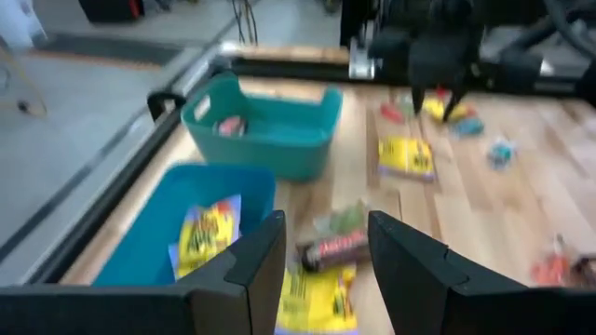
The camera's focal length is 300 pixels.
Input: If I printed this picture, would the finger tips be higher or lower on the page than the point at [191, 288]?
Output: Higher.
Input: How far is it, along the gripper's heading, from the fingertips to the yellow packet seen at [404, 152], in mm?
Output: 333 mm.
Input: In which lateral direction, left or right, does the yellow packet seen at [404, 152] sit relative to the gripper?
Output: Right.
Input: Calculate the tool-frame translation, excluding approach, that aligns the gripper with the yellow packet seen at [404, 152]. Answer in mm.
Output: 143 mm to the right, then 72 mm down.
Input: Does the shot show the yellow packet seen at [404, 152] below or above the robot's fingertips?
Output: Above.
